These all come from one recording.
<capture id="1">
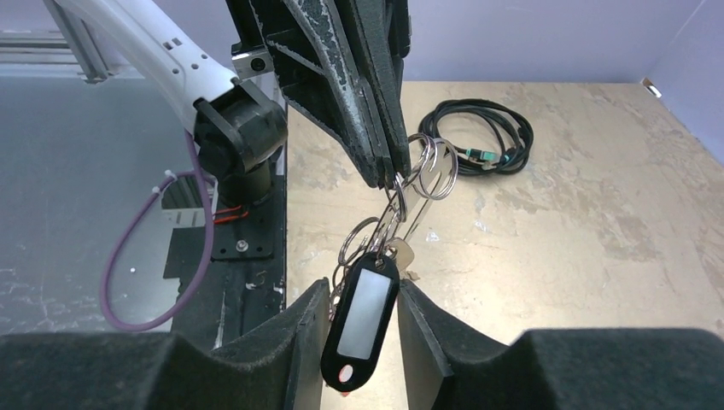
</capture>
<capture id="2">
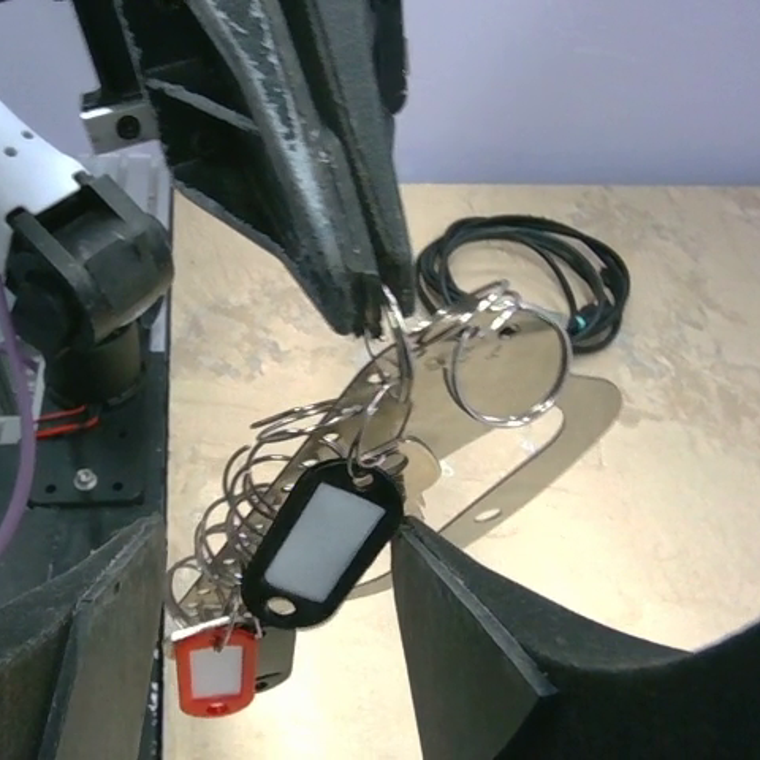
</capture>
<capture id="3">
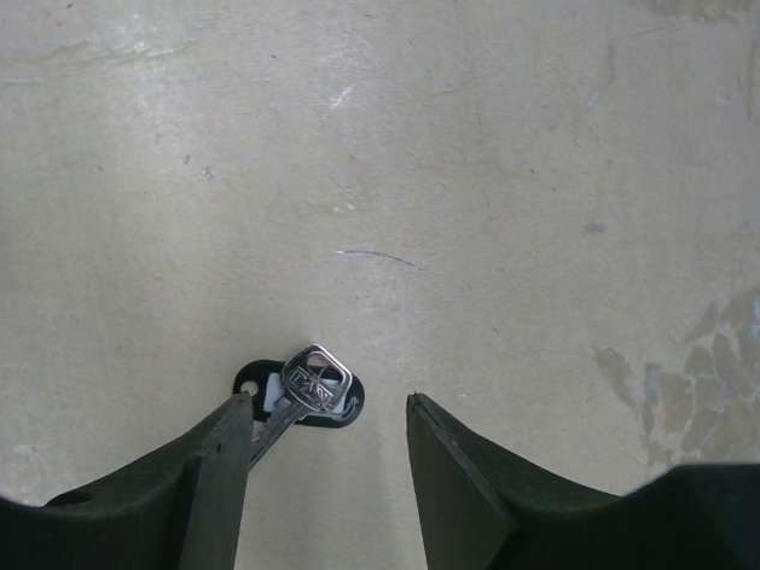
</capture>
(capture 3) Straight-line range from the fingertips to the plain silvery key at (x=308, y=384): 1.8 in.
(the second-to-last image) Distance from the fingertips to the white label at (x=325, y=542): 0.8 in.
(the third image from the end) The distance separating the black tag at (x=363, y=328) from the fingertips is 0.9 in.
